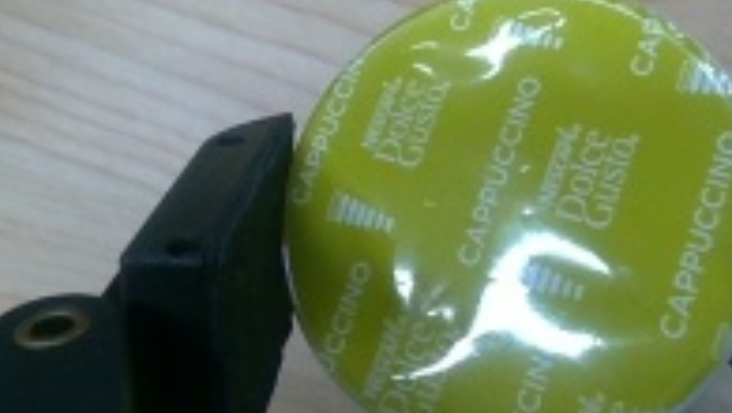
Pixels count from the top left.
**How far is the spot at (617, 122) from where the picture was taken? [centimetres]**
8.2 centimetres from the camera.

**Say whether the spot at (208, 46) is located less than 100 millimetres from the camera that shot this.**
No.

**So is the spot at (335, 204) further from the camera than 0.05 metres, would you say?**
Yes.

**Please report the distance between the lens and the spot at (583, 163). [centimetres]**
The spot at (583, 163) sits about 8.2 centimetres away.

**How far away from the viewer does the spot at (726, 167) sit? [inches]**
Its depth is about 3.1 inches.

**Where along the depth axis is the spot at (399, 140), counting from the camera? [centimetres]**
Maybe 8.7 centimetres.

